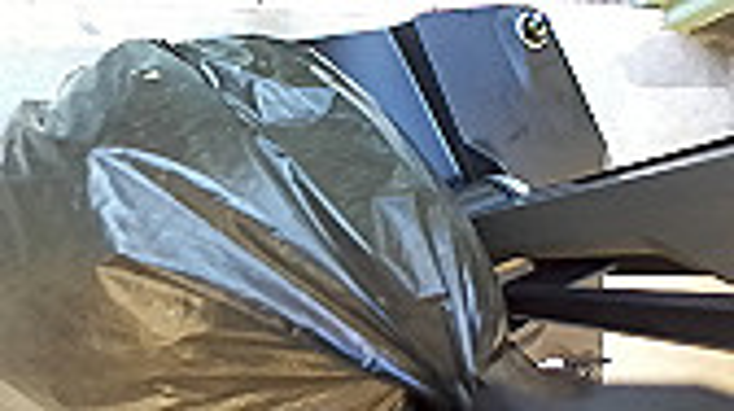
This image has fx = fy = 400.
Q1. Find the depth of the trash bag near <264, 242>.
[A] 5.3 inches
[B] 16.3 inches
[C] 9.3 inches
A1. [A] 5.3 inches

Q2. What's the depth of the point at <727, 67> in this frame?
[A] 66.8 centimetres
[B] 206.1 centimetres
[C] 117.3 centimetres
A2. [C] 117.3 centimetres

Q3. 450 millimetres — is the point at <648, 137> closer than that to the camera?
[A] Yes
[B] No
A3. [B] No

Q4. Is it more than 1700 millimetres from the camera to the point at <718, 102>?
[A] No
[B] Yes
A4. [A] No

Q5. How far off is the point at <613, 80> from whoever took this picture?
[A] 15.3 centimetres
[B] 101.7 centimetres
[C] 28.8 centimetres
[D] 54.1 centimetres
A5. [B] 101.7 centimetres

